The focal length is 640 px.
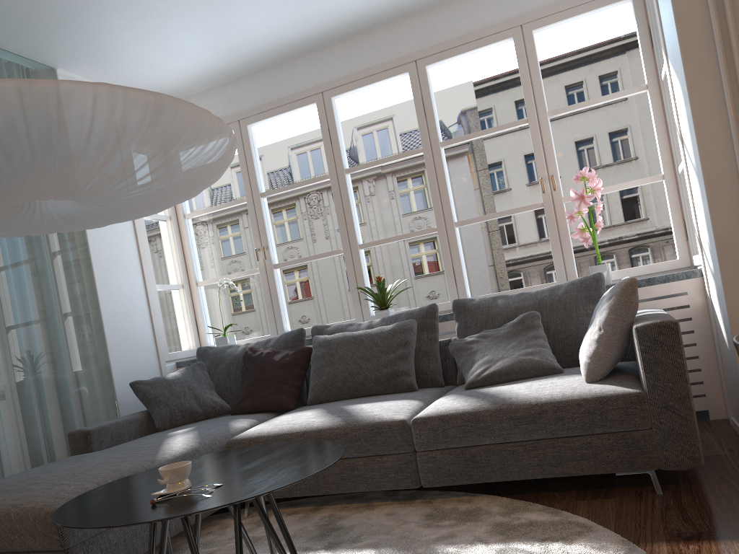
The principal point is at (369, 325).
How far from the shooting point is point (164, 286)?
15.4 ft

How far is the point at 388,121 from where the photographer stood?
60.4m

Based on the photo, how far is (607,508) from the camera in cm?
238

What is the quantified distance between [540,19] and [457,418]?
2.64 m

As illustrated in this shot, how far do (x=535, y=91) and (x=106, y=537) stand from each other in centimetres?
336

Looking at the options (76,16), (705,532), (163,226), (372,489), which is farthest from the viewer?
(163,226)

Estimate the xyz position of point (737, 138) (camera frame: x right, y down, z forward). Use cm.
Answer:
(156, -79, 270)

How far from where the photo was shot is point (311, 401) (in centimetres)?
361

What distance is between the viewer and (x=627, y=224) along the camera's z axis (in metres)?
53.1

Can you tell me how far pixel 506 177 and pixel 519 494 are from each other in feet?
190

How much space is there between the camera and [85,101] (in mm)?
1781

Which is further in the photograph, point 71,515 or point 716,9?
point 716,9

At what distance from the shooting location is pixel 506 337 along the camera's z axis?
3.24 m

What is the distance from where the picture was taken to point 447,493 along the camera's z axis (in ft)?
9.56

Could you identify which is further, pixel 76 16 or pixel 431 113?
pixel 431 113

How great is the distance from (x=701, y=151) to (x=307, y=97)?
2.66m

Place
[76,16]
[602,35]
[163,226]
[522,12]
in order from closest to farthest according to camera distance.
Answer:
[76,16]
[522,12]
[602,35]
[163,226]

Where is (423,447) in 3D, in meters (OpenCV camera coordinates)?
(0.23, 0.52, 2.73)

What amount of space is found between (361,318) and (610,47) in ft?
184

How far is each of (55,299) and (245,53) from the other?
2050 mm

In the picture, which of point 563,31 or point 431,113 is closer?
point 431,113

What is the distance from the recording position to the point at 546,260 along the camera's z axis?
186 ft

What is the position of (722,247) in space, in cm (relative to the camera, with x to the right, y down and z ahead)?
(153, -34, 278)
